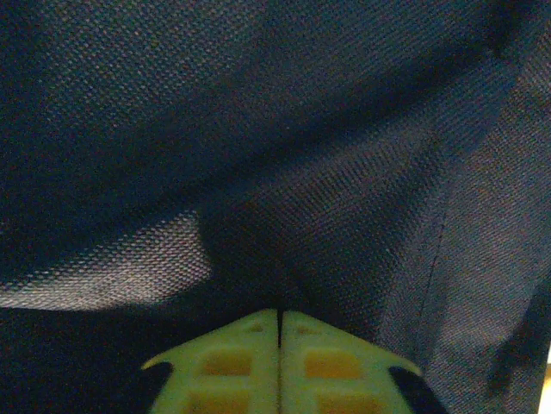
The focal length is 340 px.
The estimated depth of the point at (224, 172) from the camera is 8 cm.
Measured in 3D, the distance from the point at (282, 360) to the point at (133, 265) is 4 cm.
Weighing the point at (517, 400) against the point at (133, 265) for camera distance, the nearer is the point at (133, 265).
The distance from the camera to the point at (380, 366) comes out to 6 cm.
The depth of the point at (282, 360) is 7 cm.
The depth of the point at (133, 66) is 8 cm.
